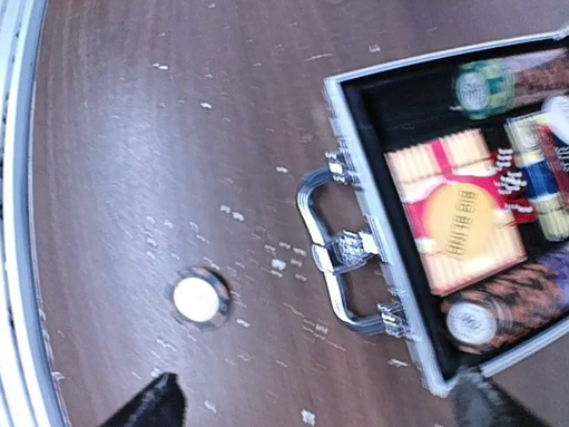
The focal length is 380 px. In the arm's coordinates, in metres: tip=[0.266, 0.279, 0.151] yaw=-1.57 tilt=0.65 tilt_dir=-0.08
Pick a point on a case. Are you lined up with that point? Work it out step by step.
Case: pixel (381, 114)
Going straight down, the gripper lands at: (306, 331)
Gap right in the image ≈ 0.052 m
Gap up in the image ≈ 0.142 m
Image right, in the arm's axes = (cos(yaw), sin(yaw)) = (cos(-1.57), sin(-1.57)) = (0.001, -1.000)
Image up, in the arm's axes = (-sin(yaw), cos(yaw)) = (1.000, 0.001)
Move = gap right * image right + gap up * image up = 0.052 * (0.001, -1.000) + 0.142 * (1.000, 0.001) = (0.142, -0.052) m
New position = tip + move = (0.266, 0.279) + (0.142, -0.052) = (0.408, 0.227) m
Length of the move = sqrt(0.142^2 + (-0.052)^2) = 0.151 m
Lined up (within 0.02 m)? 0.151 >= 0.02, so no
